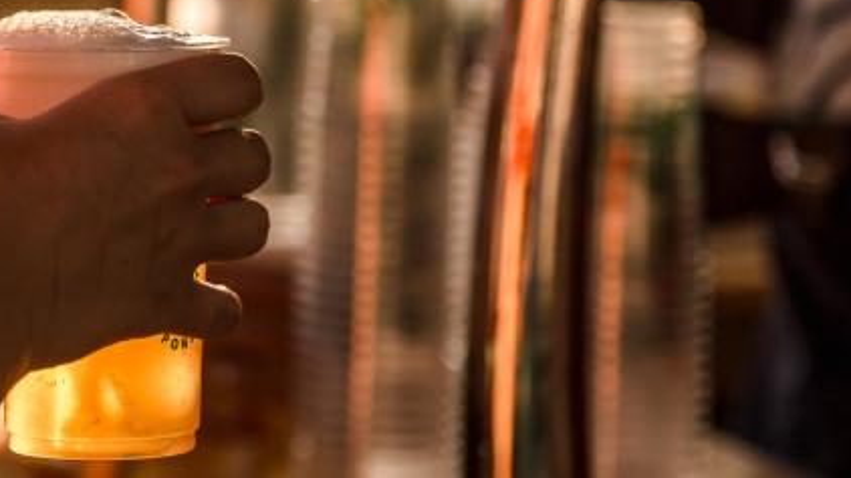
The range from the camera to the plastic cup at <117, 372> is 109.1cm.
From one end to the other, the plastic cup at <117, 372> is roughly 15.5cm.
